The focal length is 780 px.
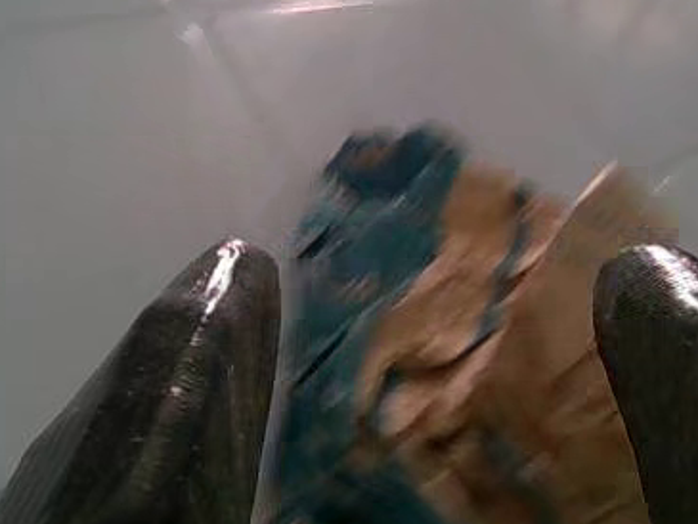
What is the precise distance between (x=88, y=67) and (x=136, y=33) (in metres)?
0.021

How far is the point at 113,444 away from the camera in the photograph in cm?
6.3

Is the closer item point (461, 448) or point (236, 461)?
point (236, 461)

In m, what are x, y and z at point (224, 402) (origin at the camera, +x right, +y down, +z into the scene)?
(-0.011, 0.012, 0.070)

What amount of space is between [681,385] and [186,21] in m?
0.169

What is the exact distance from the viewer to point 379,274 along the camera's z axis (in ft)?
0.475

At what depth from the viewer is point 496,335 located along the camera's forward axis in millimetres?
122

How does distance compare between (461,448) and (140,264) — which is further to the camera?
(140,264)

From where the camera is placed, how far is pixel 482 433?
11.2cm

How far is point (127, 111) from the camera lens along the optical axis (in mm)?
174

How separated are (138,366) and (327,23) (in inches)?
6.97

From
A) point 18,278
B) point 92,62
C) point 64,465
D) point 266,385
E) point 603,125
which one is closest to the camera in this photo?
point 64,465

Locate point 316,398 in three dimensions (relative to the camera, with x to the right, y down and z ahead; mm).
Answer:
(-5, 20, 118)

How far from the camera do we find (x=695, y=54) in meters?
0.300

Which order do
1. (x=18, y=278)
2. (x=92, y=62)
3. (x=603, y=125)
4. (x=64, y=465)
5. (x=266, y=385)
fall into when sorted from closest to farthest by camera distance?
1. (x=64, y=465)
2. (x=266, y=385)
3. (x=18, y=278)
4. (x=92, y=62)
5. (x=603, y=125)

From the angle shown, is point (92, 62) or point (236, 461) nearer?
point (236, 461)

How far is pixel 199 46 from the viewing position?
0.201 meters

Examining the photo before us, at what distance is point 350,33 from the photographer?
229mm

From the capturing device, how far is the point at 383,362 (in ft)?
0.399

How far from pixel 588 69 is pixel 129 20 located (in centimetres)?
15.2

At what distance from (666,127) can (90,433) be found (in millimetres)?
231

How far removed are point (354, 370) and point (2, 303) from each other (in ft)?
0.197

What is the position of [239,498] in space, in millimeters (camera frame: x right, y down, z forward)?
(-10, 21, 70)
